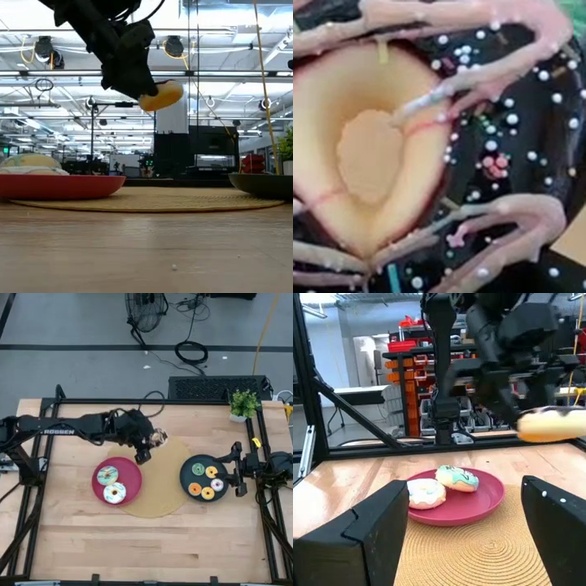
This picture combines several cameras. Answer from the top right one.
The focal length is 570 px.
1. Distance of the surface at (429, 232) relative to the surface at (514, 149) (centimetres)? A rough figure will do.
2cm
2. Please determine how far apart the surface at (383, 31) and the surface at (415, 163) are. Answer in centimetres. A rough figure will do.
2cm
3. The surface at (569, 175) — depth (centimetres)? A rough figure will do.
9cm
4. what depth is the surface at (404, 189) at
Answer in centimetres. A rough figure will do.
9cm
